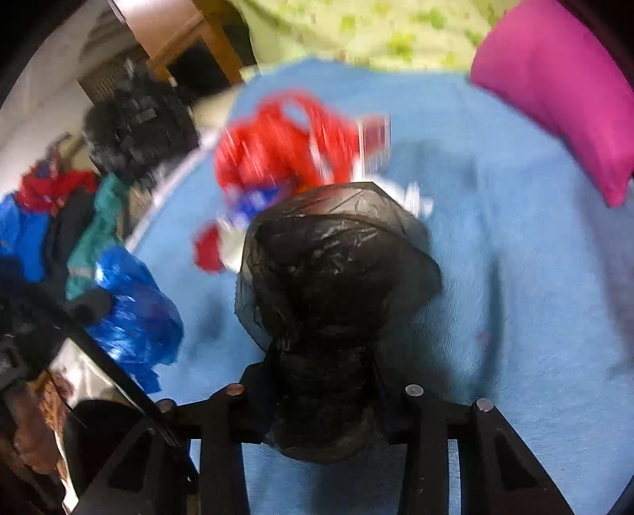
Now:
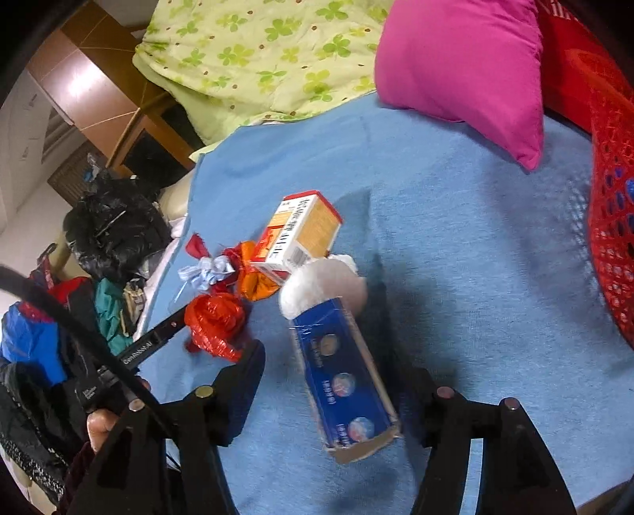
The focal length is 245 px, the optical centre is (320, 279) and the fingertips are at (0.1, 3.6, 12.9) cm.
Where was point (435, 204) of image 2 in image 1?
[535, 196]
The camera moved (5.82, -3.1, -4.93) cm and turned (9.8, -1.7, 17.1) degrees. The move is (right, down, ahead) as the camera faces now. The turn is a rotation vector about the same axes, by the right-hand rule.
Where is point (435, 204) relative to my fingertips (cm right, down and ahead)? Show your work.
In image 1: (535, 196)
Lens distortion: too large to triangulate
Estimated depth: about 19.5 cm
Right of the camera: about 10.4 cm
Down from the camera: about -6.8 cm
Offset = (right, down, depth) - fingertips = (10.4, -6.8, 19.5) - (0.1, 3.6, 12.9) = (10.3, -10.4, 6.6) cm
Is that point where the fingertips would close? no
